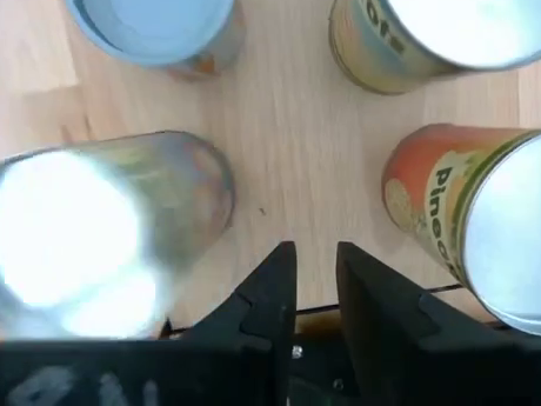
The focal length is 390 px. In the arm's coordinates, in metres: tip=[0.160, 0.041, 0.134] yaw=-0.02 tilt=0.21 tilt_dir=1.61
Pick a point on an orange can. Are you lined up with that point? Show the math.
Orange can: pixel (522, 237)
Where the gripper would land: (306, 196)
Error right in the image ≈ 0.067 m
Error up in the image ≈ 0.002 m
Image right, in the arm's axes = (cos(yaw), sin(yaw)) = (cos(-0.02), sin(-0.02)) = (1.000, -0.020)
Image up, in the arm's axes = (-sin(yaw), cos(yaw)) = (0.020, 1.000)
Move = error right × image right + error up × image up = 0.067 × (1.000, -0.020) + 0.002 × (0.020, 1.000) = (0.067, 0.001) m
New position = tip + move = (0.160, 0.041) + (0.067, 0.001) = (0.227, 0.042) m
Length of the move = √(0.067² + 0.001²) = 0.067 m
Lined up (within 0.02 m)? 0.067 ≥ 0.02, so no
